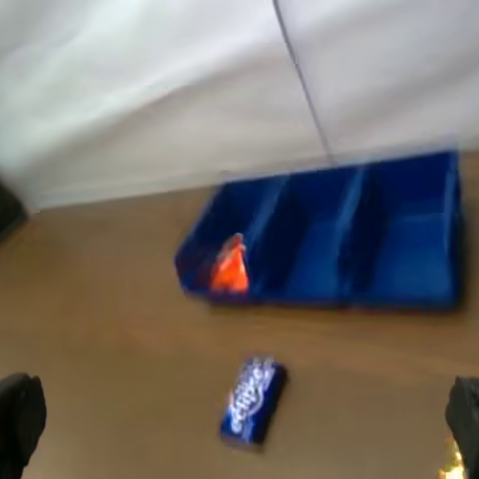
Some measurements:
[request] Does the blue mint box at x=254, y=397 measure less than 0.06 m from side to side?
[reply] Yes
[request] How far away from the viewer does the blue mint box at x=254, y=397 sit? Give it in m.
[reply] About 0.383 m from the camera.
[request] Before I go further, how long is the blue mint box at x=254, y=397? Give it in m.
[reply] 0.080 m, roughly.
